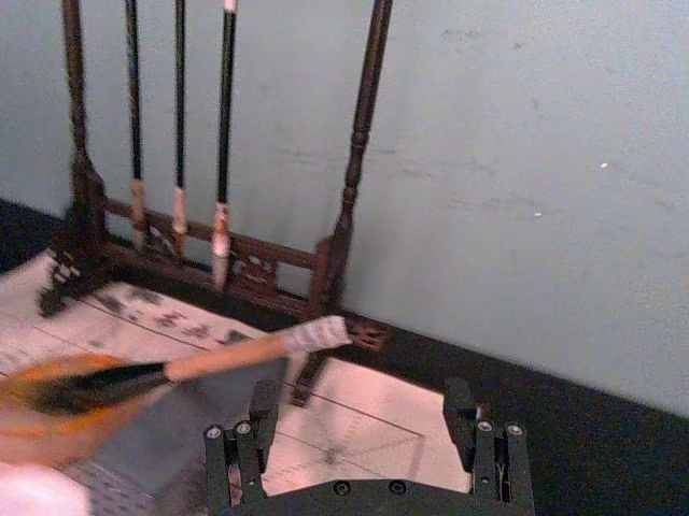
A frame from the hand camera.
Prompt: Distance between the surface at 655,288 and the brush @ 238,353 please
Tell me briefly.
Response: Roughly 0.355 m.

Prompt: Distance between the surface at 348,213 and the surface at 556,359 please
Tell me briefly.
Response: Roughly 0.266 m.

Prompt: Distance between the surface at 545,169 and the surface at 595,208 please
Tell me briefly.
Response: Roughly 0.054 m.

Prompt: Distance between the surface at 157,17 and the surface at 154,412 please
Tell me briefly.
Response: Roughly 0.406 m.

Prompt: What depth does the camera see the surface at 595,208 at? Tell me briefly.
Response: I'd say 0.359 m.

